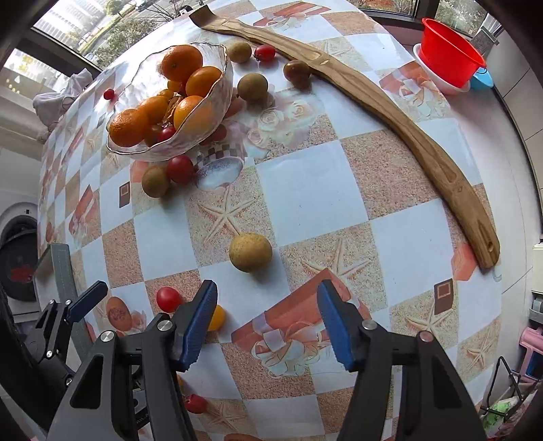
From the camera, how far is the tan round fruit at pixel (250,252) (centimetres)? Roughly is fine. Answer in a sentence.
From the lens, the tan round fruit at pixel (250,252) is about 13 centimeters away.
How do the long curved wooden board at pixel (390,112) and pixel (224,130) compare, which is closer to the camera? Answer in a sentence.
Between pixel (224,130) and the long curved wooden board at pixel (390,112), the nearer to the camera turns out to be the long curved wooden board at pixel (390,112).
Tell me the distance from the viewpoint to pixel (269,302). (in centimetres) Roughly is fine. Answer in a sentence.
The camera is separated from pixel (269,302) by 14 centimeters.
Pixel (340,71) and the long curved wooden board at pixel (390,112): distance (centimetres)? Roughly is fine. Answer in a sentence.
Going straight from pixel (340,71) to the long curved wooden board at pixel (390,112) covers 6 centimeters.
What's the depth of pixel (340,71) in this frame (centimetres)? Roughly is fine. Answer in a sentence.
In camera coordinates, pixel (340,71) has a depth of 13 centimeters.
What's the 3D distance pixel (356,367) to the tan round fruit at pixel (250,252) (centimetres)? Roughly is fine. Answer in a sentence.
The 3D distance between pixel (356,367) and the tan round fruit at pixel (250,252) comes to 9 centimeters.
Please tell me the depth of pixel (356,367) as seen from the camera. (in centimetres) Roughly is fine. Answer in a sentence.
The range from the camera to pixel (356,367) is 6 centimeters.
